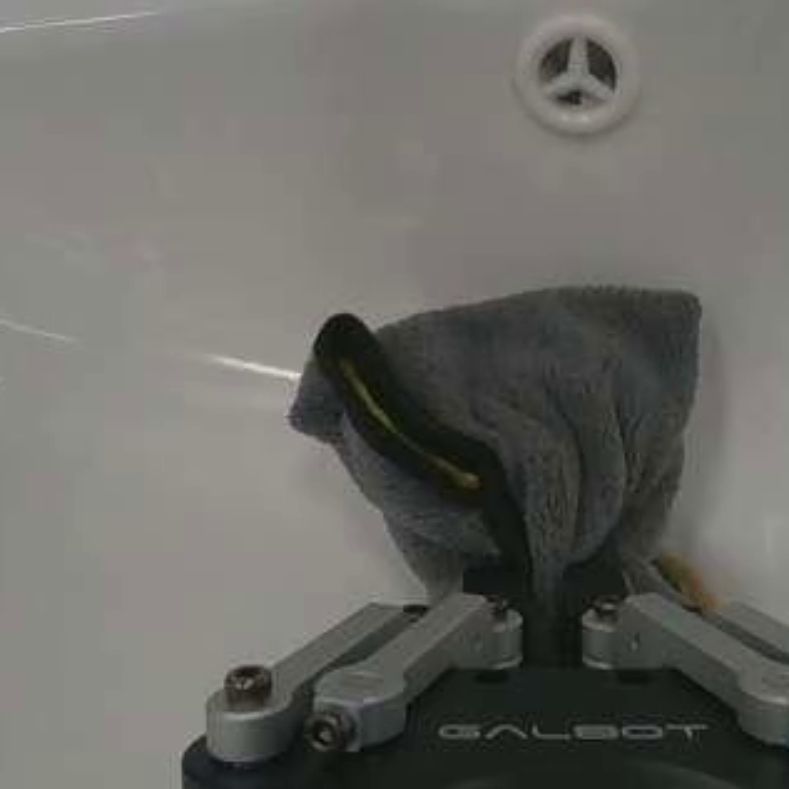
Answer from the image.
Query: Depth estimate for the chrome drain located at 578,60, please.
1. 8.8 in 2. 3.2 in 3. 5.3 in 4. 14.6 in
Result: 1.
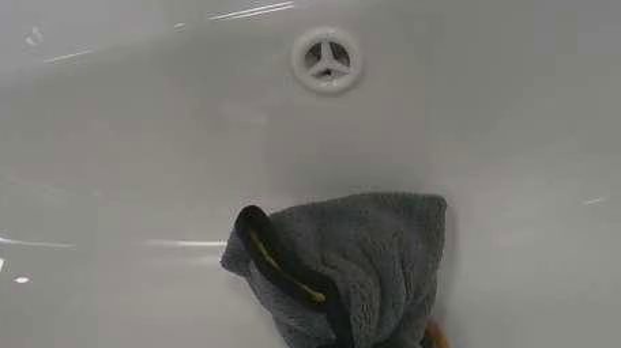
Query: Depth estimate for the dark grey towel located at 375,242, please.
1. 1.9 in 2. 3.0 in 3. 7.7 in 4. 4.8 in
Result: 3.
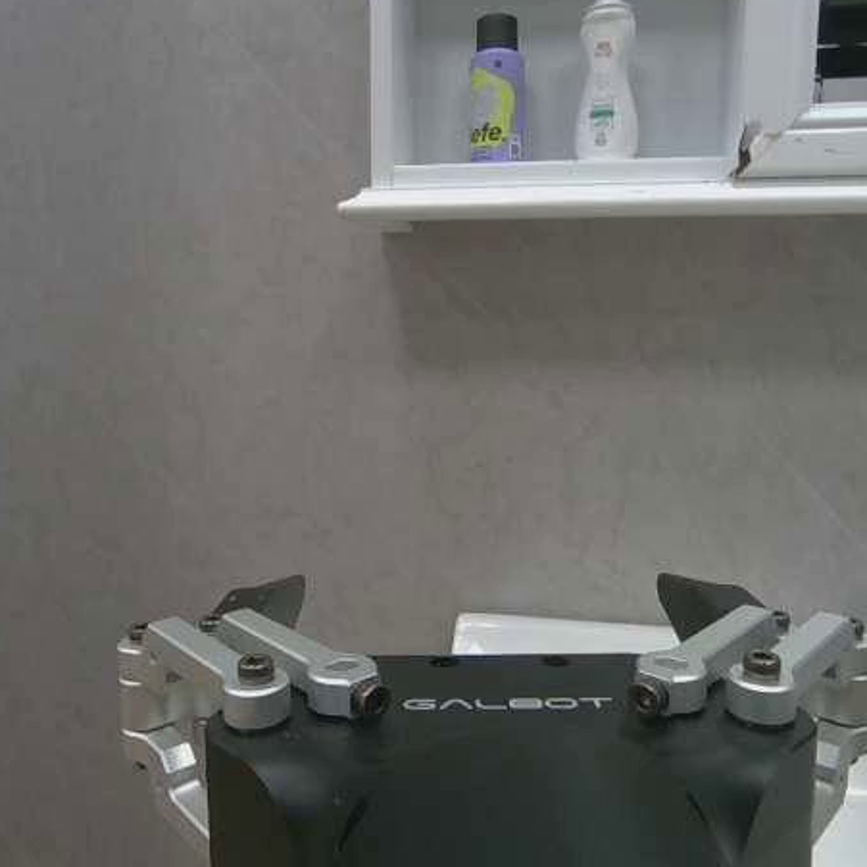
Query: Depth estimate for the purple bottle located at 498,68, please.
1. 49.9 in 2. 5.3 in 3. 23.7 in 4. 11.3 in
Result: 3.
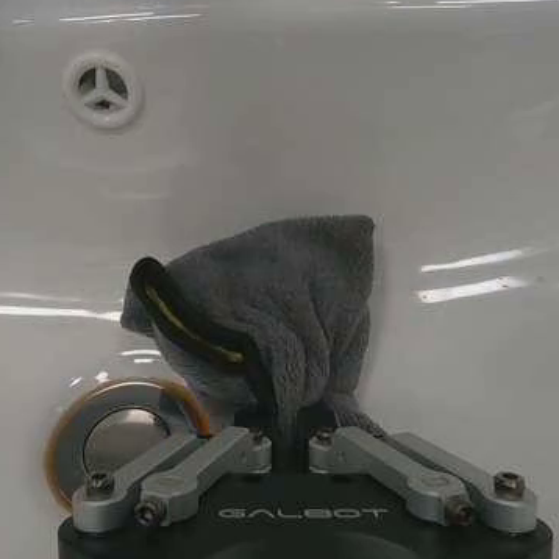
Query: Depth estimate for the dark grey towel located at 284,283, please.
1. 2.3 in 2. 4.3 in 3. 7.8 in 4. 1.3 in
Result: 3.
